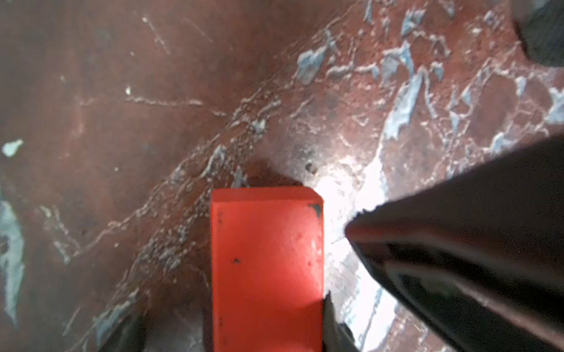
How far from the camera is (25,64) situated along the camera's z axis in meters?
0.073

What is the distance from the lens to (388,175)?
11.0cm

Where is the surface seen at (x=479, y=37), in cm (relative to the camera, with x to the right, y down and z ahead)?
(6.0, -4.1, 10.9)

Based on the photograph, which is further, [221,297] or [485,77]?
[485,77]

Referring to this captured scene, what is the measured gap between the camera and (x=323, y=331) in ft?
0.308

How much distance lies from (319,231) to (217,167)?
3.3 cm

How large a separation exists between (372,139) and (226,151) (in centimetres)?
4.5

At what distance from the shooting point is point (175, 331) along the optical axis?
0.328ft

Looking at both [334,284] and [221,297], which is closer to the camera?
[221,297]

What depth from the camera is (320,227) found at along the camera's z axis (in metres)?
0.086

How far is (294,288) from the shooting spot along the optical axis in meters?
0.087

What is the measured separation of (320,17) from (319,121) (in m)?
0.028

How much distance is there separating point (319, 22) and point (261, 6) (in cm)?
1.8

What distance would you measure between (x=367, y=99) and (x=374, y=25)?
0.80 inches

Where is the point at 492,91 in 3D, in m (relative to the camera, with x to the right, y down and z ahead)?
(0.065, -0.026, 0.114)

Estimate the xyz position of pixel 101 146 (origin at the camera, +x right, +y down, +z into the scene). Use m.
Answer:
(-0.051, -0.008, 0.083)

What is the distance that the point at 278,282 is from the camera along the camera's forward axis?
86mm

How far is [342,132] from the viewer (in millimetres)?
102

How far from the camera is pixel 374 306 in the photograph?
11.8 centimetres

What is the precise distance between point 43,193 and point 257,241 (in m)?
0.061
